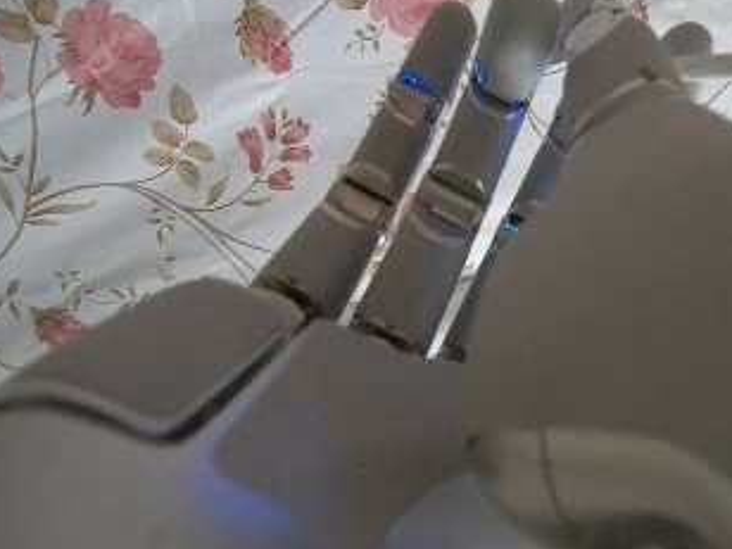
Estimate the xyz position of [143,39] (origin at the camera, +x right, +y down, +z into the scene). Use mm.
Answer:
(-143, -148, 392)

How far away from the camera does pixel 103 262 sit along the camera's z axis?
0.484 meters

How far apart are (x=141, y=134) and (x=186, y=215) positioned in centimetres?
6.5

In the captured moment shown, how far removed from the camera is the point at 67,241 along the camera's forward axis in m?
0.475

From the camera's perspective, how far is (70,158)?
0.439m

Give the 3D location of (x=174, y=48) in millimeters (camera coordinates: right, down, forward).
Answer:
(-125, -144, 395)

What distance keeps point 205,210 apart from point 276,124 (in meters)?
0.090

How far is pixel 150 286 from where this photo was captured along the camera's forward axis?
1.622ft

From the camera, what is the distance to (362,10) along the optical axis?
379mm

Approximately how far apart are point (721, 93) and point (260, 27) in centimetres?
38.3

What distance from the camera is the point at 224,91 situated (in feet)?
1.349

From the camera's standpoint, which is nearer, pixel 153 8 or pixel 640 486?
pixel 640 486

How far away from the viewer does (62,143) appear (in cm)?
43.3

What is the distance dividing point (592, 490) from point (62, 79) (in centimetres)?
44.4

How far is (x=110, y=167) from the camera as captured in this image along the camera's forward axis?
17.45 inches

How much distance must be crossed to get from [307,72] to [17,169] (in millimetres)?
215

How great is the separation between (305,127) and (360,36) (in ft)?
0.253

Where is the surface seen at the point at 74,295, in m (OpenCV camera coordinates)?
(-0.227, 0.014, 0.500)

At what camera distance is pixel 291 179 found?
0.445m
